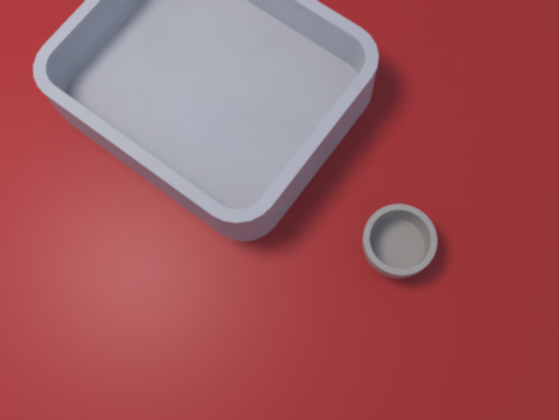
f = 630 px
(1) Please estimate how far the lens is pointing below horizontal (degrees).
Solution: 73°
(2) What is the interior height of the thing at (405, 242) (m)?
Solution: 0.016 meters
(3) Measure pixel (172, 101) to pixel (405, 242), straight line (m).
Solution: 0.188 meters
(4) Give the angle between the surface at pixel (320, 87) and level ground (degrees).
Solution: 0°
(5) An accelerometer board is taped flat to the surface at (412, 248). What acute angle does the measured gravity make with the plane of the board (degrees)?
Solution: 90°
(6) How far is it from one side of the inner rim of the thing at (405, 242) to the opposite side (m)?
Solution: 0.038 meters
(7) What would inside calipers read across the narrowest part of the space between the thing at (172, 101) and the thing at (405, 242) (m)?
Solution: 0.050 meters
